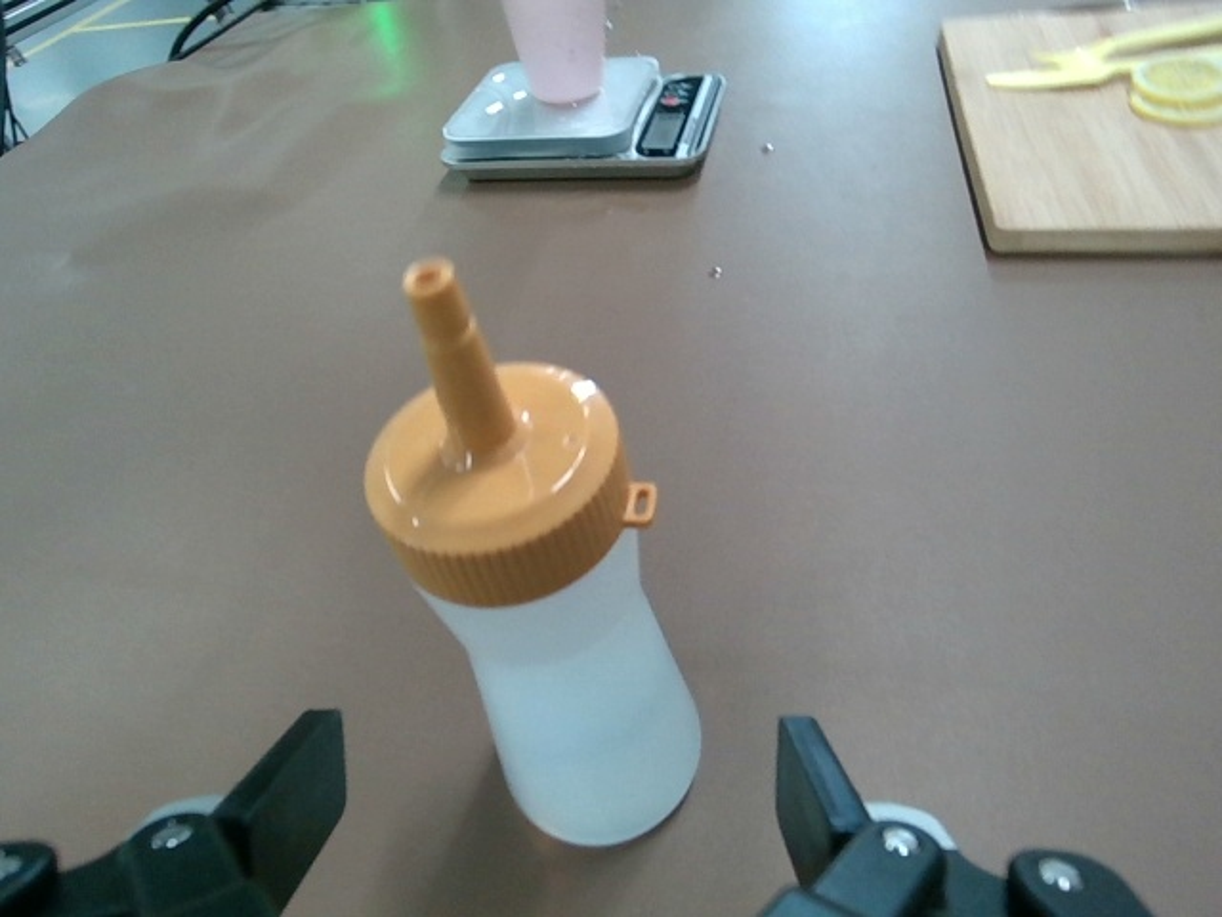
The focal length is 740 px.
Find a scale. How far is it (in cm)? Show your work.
Location: (646, 125)
Edges: (449, 119), (716, 115)
Size in pixels = sqrt((716 - 449)**2 + (119 - 115)**2) = 267 px
True size ~ 20.4 cm
Distance from the camera = focal length * true size / size in pixels = 740 * 20.4 / 267 = 56.5 cm
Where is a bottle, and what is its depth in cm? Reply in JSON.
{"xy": [503, 495], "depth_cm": 13.5}
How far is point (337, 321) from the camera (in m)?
0.47
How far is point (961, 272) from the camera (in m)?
0.42
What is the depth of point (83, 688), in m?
0.31
